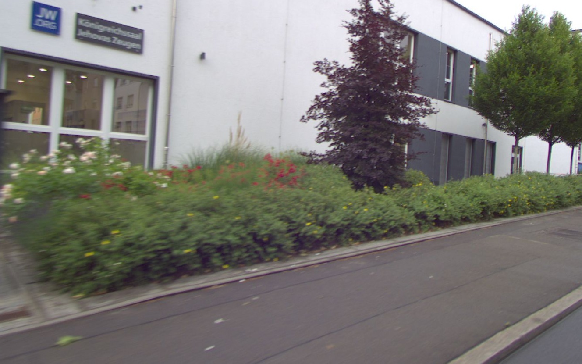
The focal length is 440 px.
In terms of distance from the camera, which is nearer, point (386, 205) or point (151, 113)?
point (386, 205)

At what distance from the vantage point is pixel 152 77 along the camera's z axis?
37.6 feet

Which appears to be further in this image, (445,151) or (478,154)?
(478,154)

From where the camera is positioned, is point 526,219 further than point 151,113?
No

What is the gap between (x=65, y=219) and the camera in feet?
15.1

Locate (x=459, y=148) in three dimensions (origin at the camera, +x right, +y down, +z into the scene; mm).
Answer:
(8636, -1676, 22268)

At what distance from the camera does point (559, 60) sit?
55.7 ft

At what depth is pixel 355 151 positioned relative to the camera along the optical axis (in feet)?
36.2

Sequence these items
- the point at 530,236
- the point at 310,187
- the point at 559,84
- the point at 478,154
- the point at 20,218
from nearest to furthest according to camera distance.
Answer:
the point at 20,218
the point at 310,187
the point at 530,236
the point at 559,84
the point at 478,154

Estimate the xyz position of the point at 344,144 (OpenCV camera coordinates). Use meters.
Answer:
(1.41, -0.96, 11.50)

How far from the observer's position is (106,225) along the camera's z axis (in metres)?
4.79

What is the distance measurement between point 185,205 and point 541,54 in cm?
1710

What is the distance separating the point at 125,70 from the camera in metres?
10.8

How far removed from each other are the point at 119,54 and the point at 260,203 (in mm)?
7027

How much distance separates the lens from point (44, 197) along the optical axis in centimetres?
579

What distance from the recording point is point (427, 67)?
65.3 feet

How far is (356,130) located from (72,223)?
7.65 meters

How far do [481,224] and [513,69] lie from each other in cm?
1120

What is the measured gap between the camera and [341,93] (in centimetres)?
1159

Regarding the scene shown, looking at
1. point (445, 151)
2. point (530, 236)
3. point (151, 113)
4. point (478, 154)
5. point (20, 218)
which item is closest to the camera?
point (20, 218)

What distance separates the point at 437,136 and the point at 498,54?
4512 millimetres

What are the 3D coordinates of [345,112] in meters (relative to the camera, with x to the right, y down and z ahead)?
(1.52, -1.89, 12.08)

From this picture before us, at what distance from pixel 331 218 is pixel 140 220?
9.41ft
